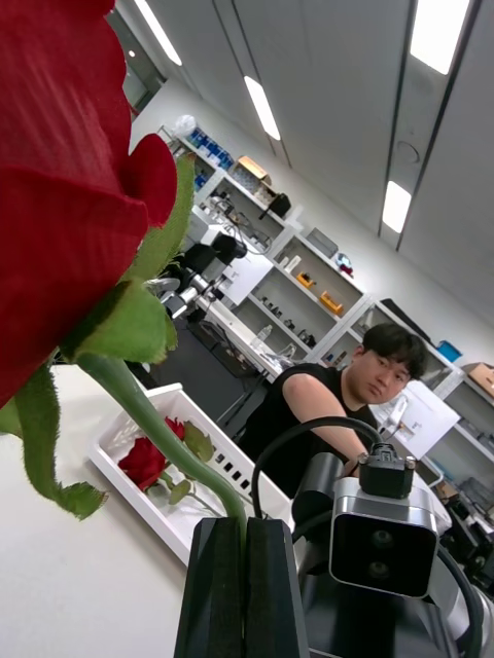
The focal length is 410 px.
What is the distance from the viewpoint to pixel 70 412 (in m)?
0.735

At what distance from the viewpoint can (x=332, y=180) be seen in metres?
5.495

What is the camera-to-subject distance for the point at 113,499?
2.082 feet

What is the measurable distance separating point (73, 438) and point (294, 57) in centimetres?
414.1

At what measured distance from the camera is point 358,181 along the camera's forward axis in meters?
4.945

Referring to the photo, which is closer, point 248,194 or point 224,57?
point 224,57

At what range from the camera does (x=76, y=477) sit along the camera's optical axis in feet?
2.012

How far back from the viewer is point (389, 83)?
305.6 centimetres

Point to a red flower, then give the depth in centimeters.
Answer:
(144, 463), 67.7 centimeters

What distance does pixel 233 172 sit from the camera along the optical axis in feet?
20.490

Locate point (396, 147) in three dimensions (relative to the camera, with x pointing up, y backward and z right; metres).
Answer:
(1.669, -3.669, 1.390)

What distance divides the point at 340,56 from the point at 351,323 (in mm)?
3283

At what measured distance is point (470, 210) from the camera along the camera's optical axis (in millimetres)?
3651

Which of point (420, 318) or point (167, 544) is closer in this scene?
point (167, 544)

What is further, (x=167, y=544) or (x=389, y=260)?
(x=389, y=260)

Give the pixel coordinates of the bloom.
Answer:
(62, 186)

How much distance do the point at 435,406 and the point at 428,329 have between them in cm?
310.8

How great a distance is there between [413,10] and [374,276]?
12.376ft

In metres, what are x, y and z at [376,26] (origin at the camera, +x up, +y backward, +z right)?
(2.056, -2.698, 0.888)
